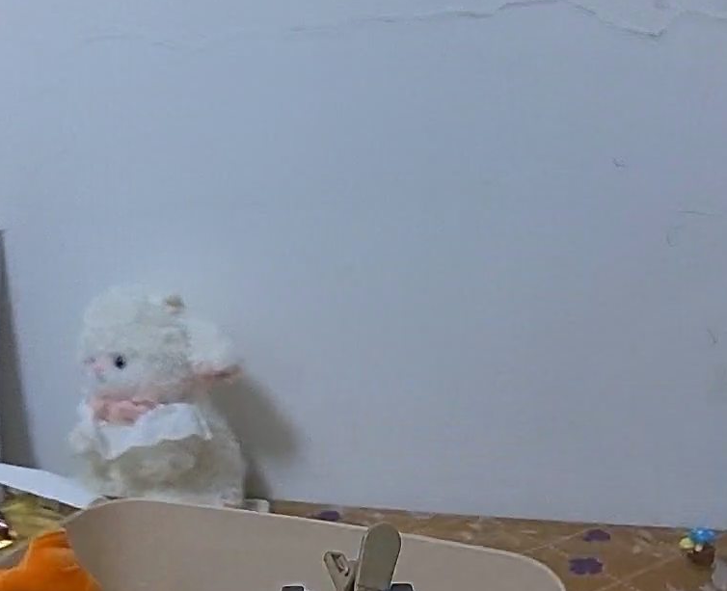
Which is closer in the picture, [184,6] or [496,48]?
[496,48]

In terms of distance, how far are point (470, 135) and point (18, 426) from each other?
1.910 ft

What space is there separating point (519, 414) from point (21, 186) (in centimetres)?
55.6

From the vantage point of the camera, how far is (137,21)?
0.650 m

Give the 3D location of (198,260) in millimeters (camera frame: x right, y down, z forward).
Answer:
(-156, -36, 676)

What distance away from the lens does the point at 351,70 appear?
616 millimetres

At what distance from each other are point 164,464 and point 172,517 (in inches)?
5.82

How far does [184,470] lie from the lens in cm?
57.8

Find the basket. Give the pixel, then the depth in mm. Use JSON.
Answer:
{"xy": [469, 563], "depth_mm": 363}

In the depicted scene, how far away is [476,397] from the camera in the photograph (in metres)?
0.637

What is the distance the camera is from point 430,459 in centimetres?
65.7

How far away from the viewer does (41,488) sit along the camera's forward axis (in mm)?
501

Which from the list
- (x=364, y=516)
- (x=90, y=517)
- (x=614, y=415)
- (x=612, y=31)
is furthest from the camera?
(x=364, y=516)

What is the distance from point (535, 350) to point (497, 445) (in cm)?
9.6

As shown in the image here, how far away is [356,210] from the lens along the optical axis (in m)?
0.635

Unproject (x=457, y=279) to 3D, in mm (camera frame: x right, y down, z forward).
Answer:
(81, -15, 626)

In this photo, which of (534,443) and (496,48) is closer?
(496,48)

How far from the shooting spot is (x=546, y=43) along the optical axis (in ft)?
1.887
